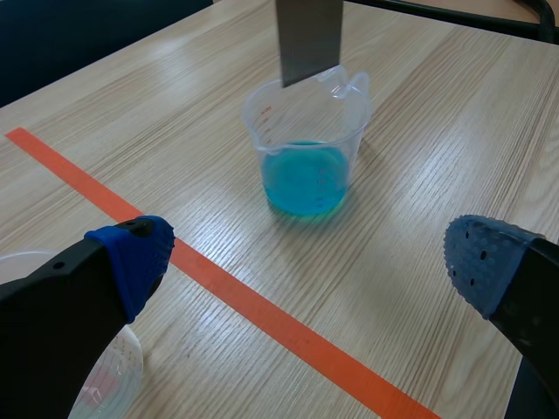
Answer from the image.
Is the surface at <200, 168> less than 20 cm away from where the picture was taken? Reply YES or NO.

NO

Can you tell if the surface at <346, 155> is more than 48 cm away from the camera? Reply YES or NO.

NO

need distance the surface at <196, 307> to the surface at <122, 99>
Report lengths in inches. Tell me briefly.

The surface at <196, 307> and the surface at <122, 99> are 12.4 in apart.

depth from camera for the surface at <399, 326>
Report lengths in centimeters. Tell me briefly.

The camera is separated from the surface at <399, 326> by 22.5 cm.

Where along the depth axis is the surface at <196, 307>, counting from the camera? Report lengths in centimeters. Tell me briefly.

The surface at <196, 307> is at a depth of 24.3 cm.

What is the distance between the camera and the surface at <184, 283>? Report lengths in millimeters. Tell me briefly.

The surface at <184, 283> is at a depth of 256 mm.

